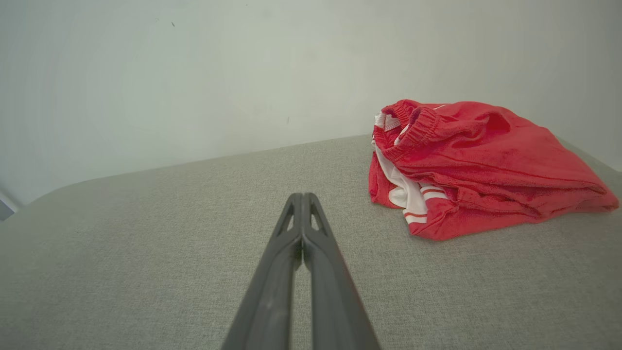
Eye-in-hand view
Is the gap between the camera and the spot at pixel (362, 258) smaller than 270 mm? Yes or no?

yes

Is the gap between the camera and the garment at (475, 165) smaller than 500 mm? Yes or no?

yes

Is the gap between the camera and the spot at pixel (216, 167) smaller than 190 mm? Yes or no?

no

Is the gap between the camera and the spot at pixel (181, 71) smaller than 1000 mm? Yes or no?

yes

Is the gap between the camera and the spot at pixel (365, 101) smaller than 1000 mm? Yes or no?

yes

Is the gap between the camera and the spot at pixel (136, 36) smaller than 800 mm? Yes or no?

yes

